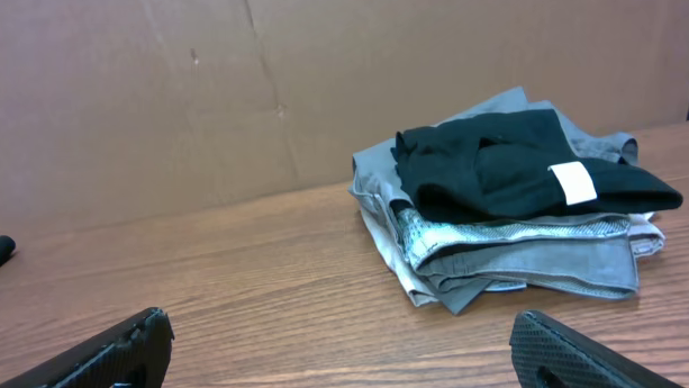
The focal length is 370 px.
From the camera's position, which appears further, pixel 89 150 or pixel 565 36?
pixel 89 150

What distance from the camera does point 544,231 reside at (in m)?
0.296

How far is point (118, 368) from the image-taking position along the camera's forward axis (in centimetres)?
7.3

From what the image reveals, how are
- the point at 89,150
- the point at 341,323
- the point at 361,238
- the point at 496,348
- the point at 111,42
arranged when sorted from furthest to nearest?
the point at 89,150 > the point at 111,42 > the point at 361,238 > the point at 341,323 > the point at 496,348

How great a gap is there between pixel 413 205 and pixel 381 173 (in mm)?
79

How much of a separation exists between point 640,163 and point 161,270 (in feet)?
2.215

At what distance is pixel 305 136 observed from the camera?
61.3cm

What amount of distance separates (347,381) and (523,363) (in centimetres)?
22.9

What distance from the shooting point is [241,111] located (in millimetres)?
590

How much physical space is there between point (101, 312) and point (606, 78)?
2.612 ft

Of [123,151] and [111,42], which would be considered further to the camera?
[123,151]

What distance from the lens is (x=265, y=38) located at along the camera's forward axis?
0.541 metres

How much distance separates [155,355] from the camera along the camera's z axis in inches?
3.44

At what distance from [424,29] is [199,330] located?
0.499m

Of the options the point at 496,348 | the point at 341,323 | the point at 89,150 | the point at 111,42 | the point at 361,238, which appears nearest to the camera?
the point at 496,348

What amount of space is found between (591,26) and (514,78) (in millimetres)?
126

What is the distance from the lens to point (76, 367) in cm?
6.2

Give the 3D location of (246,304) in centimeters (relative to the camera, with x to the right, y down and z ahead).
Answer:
(-10.7, 12.1, 39.8)

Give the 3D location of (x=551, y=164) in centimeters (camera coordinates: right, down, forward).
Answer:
(18.0, -2.5, 31.7)

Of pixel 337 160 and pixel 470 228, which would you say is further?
pixel 337 160

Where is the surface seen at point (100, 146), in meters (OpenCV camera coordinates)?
(-0.414, -0.080, 0.610)

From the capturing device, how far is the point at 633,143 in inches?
13.81

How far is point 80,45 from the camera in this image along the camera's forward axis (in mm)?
538
